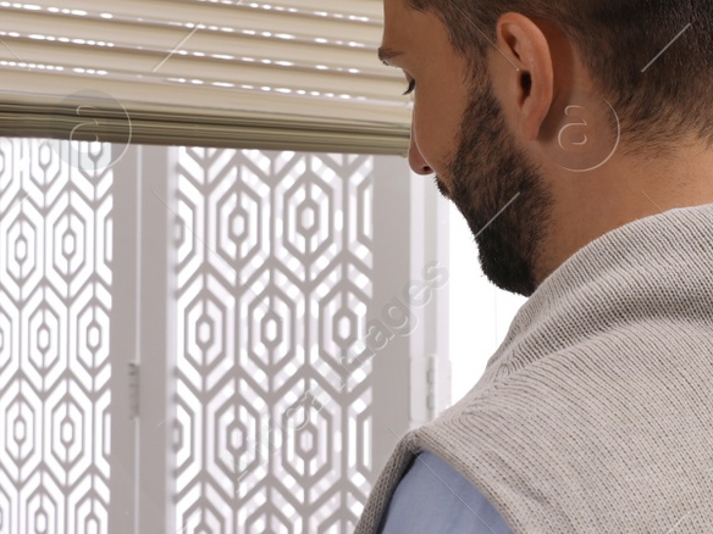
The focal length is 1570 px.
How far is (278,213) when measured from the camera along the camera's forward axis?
1894mm

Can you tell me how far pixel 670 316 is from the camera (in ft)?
2.91

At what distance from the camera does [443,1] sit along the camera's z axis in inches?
42.3

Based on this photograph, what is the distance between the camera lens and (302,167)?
1.89 m

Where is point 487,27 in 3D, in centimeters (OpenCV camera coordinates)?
(9, -16, 105)

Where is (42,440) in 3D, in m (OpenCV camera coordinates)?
(-0.34, 0.19, 1.70)

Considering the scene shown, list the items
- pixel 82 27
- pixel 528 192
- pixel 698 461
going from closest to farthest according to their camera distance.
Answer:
pixel 698 461 → pixel 528 192 → pixel 82 27

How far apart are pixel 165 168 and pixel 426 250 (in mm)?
358

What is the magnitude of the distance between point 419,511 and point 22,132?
2.88 feet

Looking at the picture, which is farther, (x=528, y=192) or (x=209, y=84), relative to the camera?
(x=209, y=84)

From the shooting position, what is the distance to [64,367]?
1.72 m

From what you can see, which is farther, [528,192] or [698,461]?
[528,192]

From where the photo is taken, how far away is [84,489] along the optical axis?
1.74 meters

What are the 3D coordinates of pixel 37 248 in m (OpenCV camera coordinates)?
(-0.34, -0.02, 1.69)

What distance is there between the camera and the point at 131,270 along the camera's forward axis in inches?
69.9

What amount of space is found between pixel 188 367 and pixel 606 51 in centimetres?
93

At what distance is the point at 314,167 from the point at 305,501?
40 centimetres

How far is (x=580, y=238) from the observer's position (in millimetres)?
1007

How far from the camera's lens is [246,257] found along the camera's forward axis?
1.89 meters

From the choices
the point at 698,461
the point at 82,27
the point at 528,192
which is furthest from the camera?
the point at 82,27

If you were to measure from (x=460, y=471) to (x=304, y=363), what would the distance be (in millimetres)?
1072

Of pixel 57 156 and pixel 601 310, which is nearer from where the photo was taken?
pixel 601 310

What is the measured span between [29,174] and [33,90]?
0.31ft
